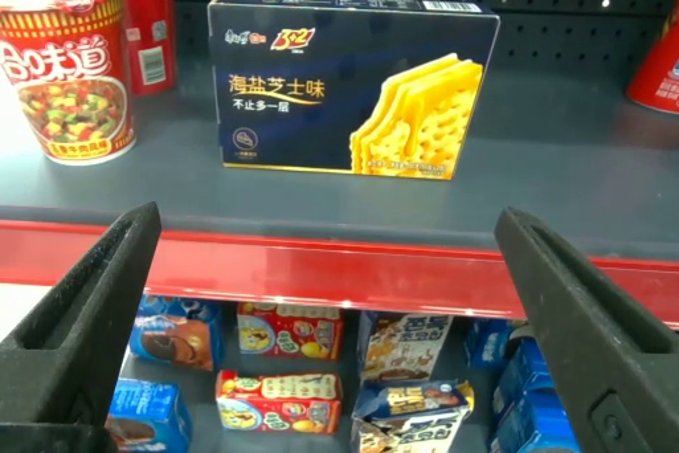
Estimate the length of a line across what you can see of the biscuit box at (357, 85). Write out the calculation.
Real span ~ 15.1 cm
Edges: (214, 79), (479, 91)
Apparent span = sqrt((479 - 214)**2 + (91 - 79)**2) = 265 px
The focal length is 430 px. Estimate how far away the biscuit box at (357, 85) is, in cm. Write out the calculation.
Distance = focal length * real span / apparent span = 430 * 15.1 / 265 = 24.5 cm
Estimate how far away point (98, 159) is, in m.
0.290
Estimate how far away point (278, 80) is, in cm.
24.9
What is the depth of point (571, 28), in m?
0.400
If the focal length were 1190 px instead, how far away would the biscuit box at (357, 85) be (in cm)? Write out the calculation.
Distance = focal length * real span / apparent span = 1190 * 15.1 / 265 = 67.8 cm
